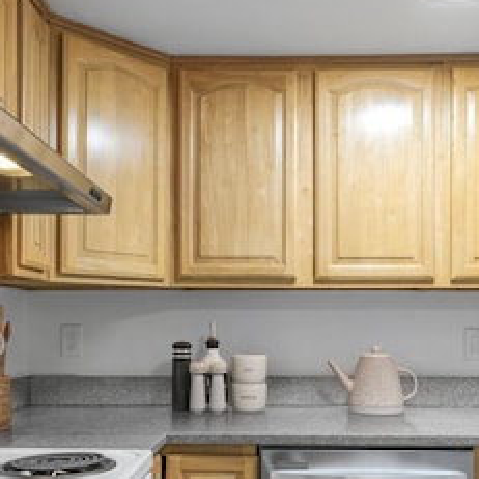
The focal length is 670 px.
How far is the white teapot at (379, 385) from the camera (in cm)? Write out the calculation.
Opposite edges: (334, 375), (417, 376)
Physical span ≈ 29.6 cm
Span in pixels = √((417 − 334)² + (376 − 375)²) = 83 px
Depth = focal length × physical span / span in pixels = 670 × 29.6 / 83 = 238.9 cm
